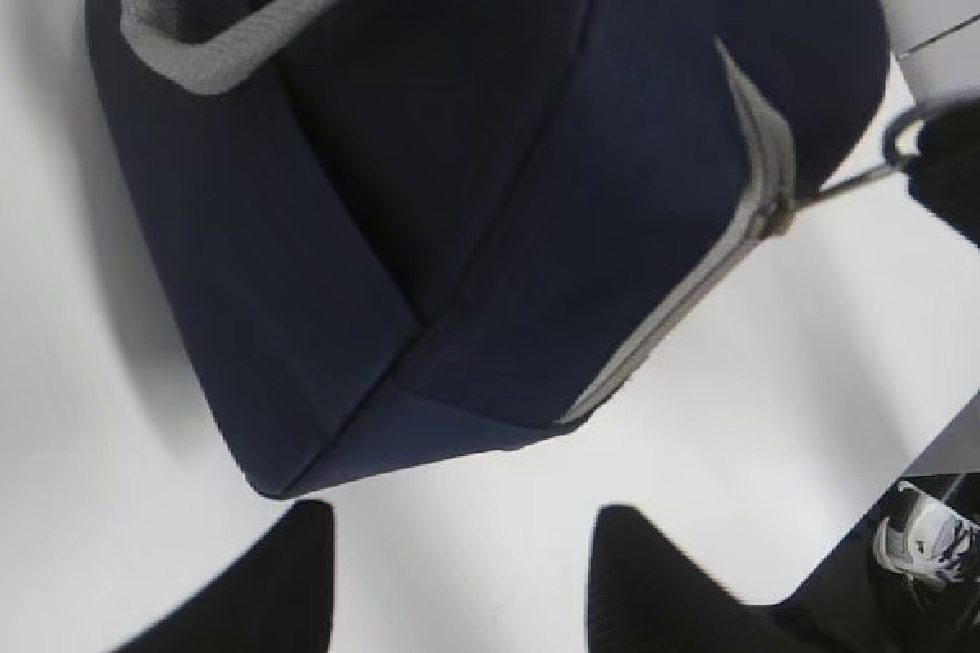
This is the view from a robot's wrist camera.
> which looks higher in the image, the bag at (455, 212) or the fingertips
The bag at (455, 212).
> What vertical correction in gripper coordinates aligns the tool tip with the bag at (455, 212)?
0.042 m up.
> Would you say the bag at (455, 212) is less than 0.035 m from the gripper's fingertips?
No.
